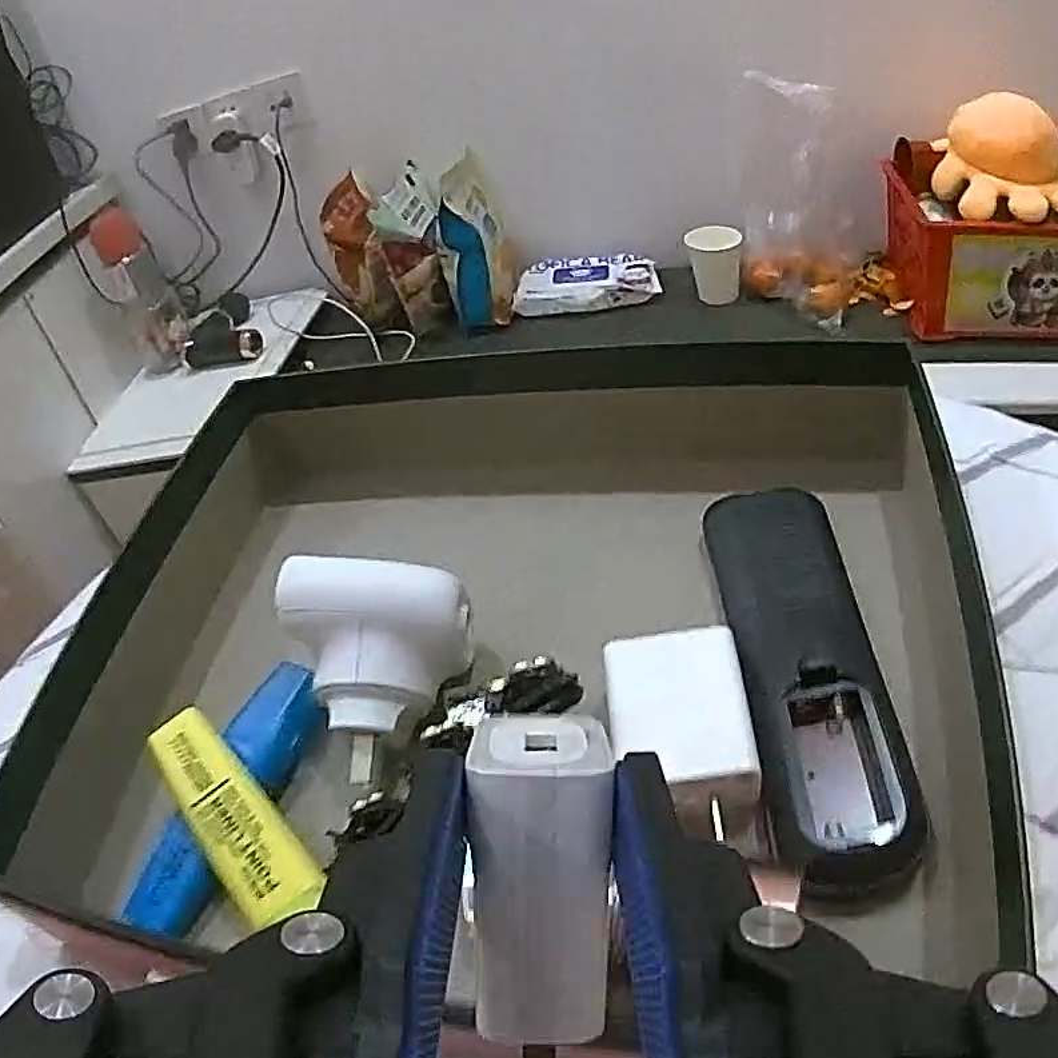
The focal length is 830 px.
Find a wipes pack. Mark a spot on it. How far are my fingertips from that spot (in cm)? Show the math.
Where the fingertips would meet: pixel (540, 799), depth ≈ 12.9 cm
Wipes pack: pixel (586, 283), depth ≈ 106.8 cm
Ahead = object depth - fingertip depth = 106.8 - 12.9 = 93.9 cm
Right of the fingertips ≈ 7.1 cm
Down from the fingertips ≈ -42.8 cm
Total distance = sqrt(ahead^2 + right^2 + down^2) = sqrt(93.9^2 + 7.1^2 + (-42.8)^2) = 103.4 cm
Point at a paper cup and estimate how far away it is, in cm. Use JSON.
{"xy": [713, 263], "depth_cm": 98.5}
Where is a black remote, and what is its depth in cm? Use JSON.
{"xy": [803, 661], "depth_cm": 23.5}
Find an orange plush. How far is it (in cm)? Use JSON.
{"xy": [1007, 144], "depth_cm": 73.4}
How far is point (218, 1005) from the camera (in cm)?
6.6
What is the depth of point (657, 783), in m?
0.110
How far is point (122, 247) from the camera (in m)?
0.997
